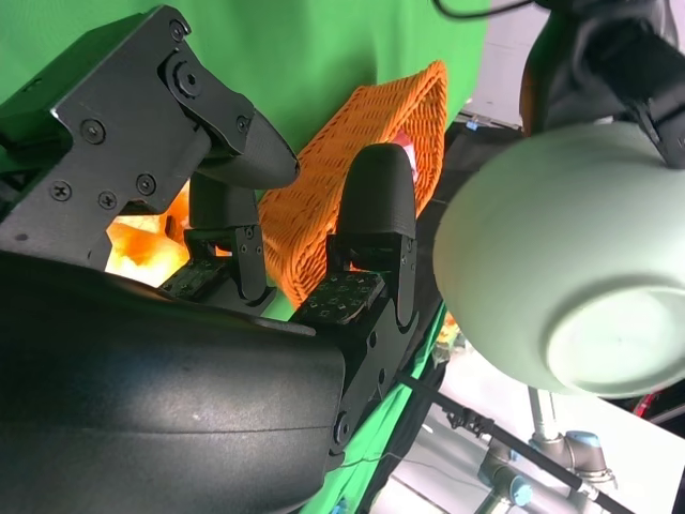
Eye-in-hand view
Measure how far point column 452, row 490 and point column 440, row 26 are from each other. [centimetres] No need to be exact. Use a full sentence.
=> The real-world distance between point column 452, row 490 and point column 440, row 26 is approximately 165 centimeters.
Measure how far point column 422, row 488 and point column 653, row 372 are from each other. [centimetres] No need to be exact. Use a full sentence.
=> The real-world distance between point column 422, row 488 and point column 653, row 372 is approximately 163 centimeters.
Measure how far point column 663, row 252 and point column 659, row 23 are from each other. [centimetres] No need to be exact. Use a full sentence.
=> The real-world distance between point column 663, row 252 and point column 659, row 23 is approximately 14 centimeters.
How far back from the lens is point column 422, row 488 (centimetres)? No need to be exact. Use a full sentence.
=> From the look of it, point column 422, row 488 is 164 centimeters from the camera.
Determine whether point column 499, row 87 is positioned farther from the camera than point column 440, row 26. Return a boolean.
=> true
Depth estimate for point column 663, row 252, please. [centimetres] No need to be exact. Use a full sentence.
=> Measured from the camera, point column 663, row 252 is 22 centimeters away.
